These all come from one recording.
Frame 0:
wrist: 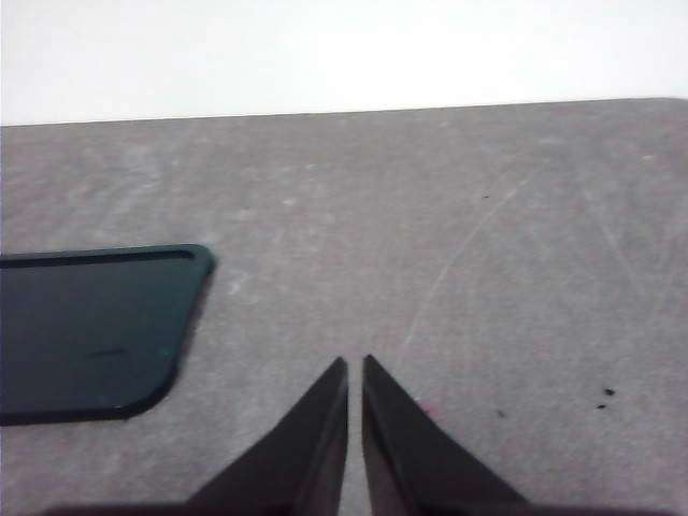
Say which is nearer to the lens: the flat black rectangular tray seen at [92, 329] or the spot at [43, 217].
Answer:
the flat black rectangular tray seen at [92, 329]
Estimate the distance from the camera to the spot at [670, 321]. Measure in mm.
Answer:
306 millimeters
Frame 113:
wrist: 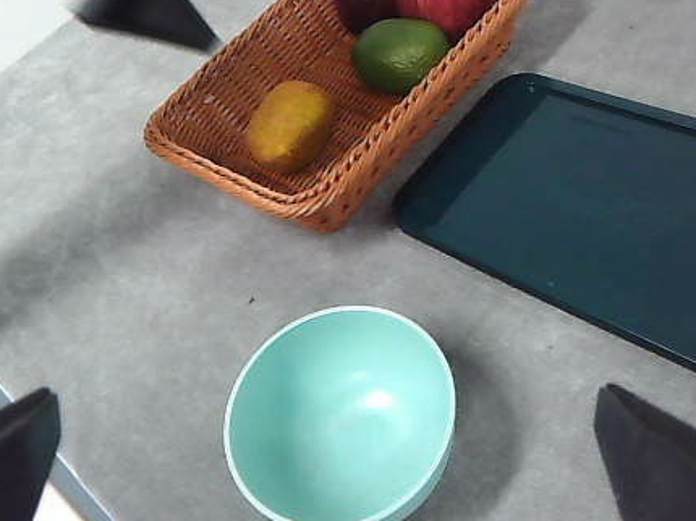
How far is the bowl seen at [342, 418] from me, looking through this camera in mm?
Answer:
416 millimeters
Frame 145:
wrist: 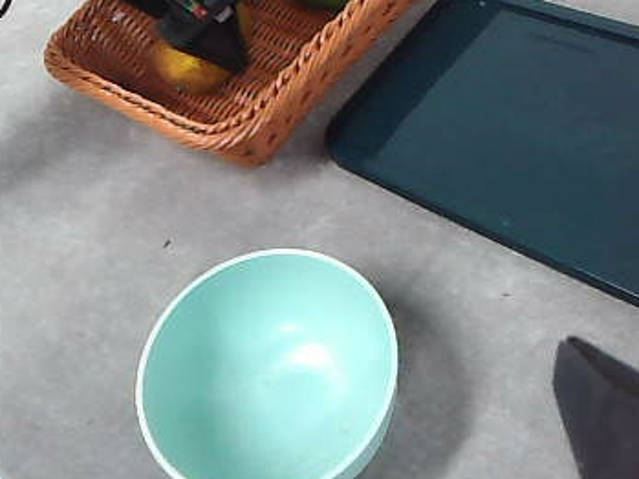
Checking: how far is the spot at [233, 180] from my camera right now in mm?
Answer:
506 millimeters
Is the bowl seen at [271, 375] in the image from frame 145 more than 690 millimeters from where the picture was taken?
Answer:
no
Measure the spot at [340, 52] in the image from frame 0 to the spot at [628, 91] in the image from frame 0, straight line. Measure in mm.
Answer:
408 millimeters
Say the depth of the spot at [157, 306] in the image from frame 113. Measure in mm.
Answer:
513 millimeters
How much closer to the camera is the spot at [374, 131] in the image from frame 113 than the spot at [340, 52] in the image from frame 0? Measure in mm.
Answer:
178 millimeters
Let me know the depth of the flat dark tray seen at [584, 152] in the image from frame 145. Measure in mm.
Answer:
452 millimeters
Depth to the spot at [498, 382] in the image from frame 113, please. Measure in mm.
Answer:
412 millimeters
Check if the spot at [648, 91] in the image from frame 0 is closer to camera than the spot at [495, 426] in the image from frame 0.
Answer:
no
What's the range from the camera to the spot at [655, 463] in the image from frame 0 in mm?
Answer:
225 millimeters
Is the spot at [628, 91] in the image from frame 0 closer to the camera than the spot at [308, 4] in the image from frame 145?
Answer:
no
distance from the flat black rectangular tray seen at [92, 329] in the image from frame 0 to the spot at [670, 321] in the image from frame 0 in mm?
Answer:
366 millimeters
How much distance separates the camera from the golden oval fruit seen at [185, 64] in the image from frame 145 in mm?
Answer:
520 millimeters
